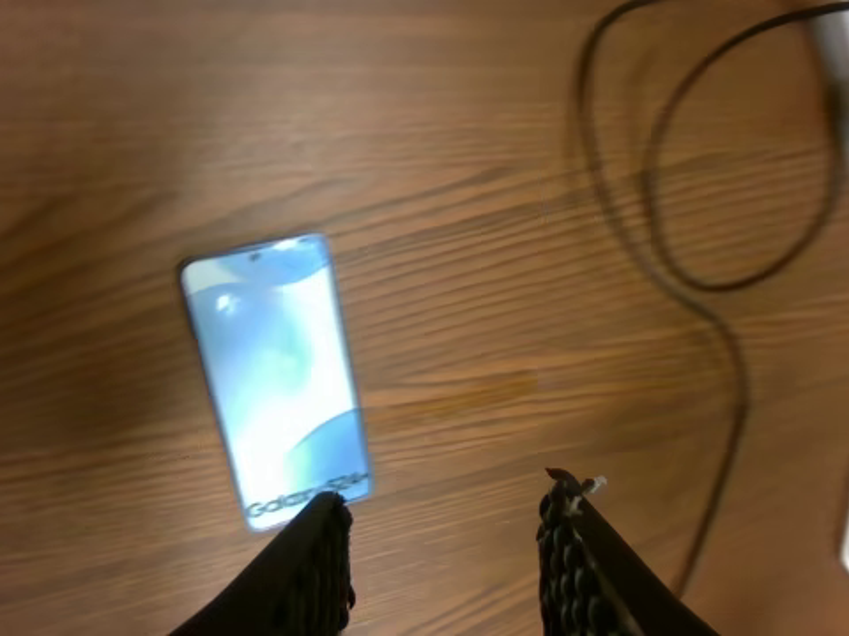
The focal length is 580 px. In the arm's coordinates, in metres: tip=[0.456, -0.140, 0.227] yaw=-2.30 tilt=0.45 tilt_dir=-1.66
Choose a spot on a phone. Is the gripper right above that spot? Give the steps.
Phone: at (260, 297)
Going straight down, the gripper lands at: (267, 305)
Error right in the image ≈ -0.003 m
Error up in the image ≈ 0.004 m
Image right, in the arm's axes = (cos(yaw), sin(yaw)) = (cos(-2.30), sin(-2.30)) = (-0.666, -0.746)
Image up, in the arm's axes = (-sin(yaw), cos(yaw)) = (0.746, -0.666)
Move = error right × image right + error up × image up = -0.003 × (-0.666, -0.746) + 0.004 × (0.746, -0.666) = (0.005, 0.000) m
Goal = tip + move = (0.456, -0.140) + (0.005, 0.000) = (0.461, -0.140) m
Length of the move = √(0.005² + 0.000²) = 0.005 m
Lined up (within 0.02 m)? 0.005 < 0.02, so yes
